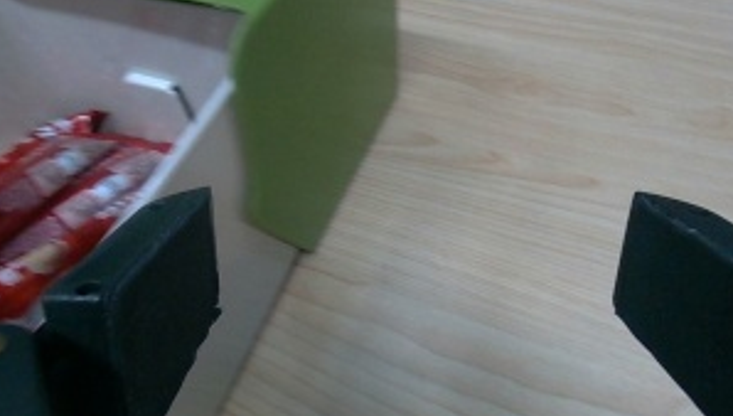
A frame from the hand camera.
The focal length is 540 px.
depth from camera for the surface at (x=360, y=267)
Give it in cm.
Roughly 24.7 centimetres.
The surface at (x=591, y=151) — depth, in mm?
281 millimetres.
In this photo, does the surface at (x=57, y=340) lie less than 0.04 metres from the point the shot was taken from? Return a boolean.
false
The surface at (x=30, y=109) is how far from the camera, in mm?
I'd say 233 millimetres.
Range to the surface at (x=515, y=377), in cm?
Looks like 21.3 centimetres.
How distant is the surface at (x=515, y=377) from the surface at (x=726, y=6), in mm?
About 301 millimetres apart.
